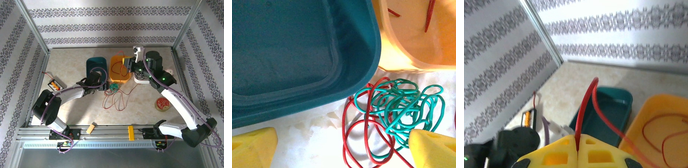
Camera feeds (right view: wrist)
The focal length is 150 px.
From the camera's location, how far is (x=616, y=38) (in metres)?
0.603

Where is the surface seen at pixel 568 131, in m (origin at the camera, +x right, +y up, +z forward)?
(-0.016, -0.103, 0.314)

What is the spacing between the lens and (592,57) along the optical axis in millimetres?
768

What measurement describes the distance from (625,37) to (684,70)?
0.245 m

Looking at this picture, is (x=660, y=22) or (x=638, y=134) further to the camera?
(x=660, y=22)

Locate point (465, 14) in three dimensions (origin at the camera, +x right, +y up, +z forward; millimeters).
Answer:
(-434, 272, 576)

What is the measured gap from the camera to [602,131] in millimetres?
484

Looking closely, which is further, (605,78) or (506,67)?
(506,67)

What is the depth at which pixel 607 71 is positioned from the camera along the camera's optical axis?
2.261ft

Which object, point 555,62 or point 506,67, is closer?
point 506,67

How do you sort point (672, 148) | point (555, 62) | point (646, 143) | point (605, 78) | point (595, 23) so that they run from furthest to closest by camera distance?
1. point (555, 62)
2. point (605, 78)
3. point (595, 23)
4. point (646, 143)
5. point (672, 148)

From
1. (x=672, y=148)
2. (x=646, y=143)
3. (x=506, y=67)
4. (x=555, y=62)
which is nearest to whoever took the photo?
(x=672, y=148)

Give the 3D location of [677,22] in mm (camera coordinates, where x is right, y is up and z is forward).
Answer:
(302, 183, 436)

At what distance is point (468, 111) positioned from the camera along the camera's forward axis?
0.630 meters

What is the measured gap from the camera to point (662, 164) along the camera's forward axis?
0.357 meters

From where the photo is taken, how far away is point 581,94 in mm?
651

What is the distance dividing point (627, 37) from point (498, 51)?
57.6cm

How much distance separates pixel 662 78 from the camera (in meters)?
0.541

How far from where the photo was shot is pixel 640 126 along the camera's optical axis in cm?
42.3

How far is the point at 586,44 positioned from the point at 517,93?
44.7 centimetres

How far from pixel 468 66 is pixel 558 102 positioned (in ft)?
1.347

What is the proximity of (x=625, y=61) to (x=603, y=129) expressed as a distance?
333 millimetres

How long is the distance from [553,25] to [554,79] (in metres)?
0.286
